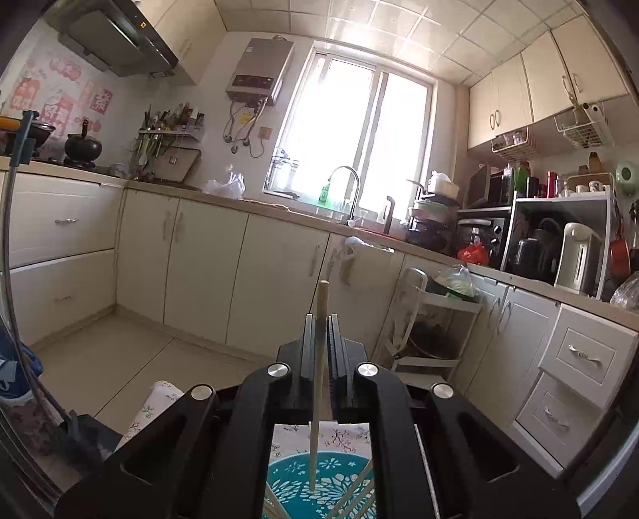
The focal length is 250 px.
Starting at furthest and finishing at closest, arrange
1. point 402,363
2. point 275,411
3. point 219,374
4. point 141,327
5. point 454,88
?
point 454,88
point 141,327
point 219,374
point 402,363
point 275,411

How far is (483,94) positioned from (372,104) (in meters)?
0.943

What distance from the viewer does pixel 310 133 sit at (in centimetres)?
161.7

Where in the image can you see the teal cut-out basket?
[319,486]

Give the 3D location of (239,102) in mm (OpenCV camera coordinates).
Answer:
(-573, -1136, 1456)

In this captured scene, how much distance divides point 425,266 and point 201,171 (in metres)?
1.544

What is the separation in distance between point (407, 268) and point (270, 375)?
1.068 m

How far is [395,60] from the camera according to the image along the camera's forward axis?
150.7cm

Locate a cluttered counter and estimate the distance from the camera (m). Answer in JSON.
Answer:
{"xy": [518, 240], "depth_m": 1.016}

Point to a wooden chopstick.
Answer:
(318, 383)

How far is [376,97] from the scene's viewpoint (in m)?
1.623

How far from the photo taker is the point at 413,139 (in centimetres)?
168.7

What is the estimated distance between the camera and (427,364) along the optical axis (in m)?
0.942

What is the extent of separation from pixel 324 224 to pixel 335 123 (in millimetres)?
1012

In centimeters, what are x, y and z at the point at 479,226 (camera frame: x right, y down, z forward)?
(100.0, -20.6, 128.9)

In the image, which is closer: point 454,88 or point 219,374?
point 219,374

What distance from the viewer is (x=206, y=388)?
66mm

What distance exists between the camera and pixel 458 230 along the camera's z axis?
152.6 centimetres

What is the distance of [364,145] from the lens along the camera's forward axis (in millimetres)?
1659
